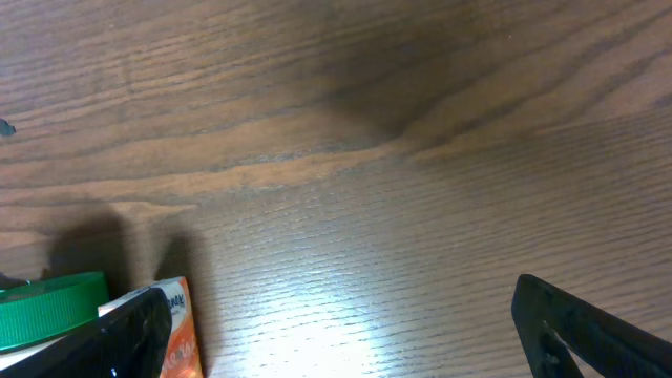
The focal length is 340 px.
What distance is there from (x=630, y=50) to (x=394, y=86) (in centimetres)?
13.7

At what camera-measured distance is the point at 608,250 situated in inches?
7.81

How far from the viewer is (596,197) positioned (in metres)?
0.199

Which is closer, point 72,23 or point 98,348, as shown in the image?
point 98,348

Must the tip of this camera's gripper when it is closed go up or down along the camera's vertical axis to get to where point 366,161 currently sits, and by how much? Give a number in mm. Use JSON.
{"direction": "up", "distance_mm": 51}

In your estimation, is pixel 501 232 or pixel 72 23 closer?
pixel 501 232

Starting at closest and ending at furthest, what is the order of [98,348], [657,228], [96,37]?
[98,348], [657,228], [96,37]

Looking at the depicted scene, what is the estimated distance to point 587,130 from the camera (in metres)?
0.199

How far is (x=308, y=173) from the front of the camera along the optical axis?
21.5cm

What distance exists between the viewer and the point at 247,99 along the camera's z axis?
0.716 feet

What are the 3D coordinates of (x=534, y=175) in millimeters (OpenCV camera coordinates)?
(121, -7, 202)

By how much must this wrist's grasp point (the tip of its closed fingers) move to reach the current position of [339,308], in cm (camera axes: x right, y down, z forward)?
(0.4, 4.1, 11.9)

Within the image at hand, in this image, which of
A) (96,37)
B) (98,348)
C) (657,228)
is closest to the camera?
(98,348)

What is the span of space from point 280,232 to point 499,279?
5.39 inches

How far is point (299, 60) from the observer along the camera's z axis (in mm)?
215

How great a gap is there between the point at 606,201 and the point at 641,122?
49 millimetres

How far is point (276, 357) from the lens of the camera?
0.218m

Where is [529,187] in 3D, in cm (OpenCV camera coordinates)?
(11.8, 0.0, 20.2)

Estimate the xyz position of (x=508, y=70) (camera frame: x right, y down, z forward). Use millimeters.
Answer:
(105, -70, 203)

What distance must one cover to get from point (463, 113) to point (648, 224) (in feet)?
0.406

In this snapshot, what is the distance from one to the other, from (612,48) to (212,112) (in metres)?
0.245

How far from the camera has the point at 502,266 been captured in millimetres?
204

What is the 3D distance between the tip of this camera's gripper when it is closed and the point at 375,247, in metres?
0.120

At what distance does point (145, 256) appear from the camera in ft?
0.742

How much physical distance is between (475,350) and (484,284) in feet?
0.135

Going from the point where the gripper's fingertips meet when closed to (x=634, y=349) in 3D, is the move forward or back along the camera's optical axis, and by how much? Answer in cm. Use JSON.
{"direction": "back", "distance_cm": 3.6}

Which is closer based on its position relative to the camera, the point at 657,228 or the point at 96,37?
the point at 657,228
